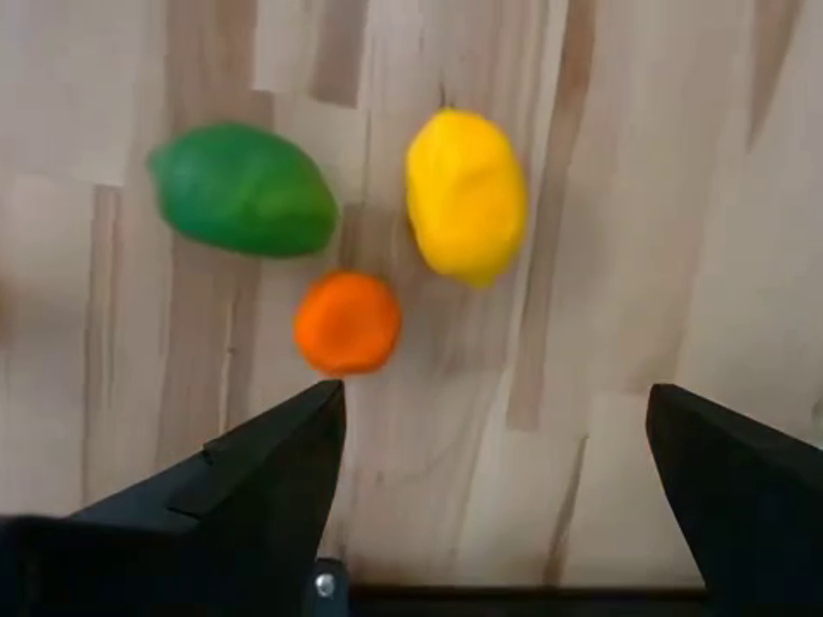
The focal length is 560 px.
how wide would u say the lemon @ (467, 187) is
Measure in millimetres. Return JSON. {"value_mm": 46}
Give the depth of the lemon @ (467, 187) relative to the camera. Measure in millimetres. Return JSON. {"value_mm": 209}
how big is the lemon @ (467, 187) lengthwise
Measure in millimetres. Return JSON. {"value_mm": 66}
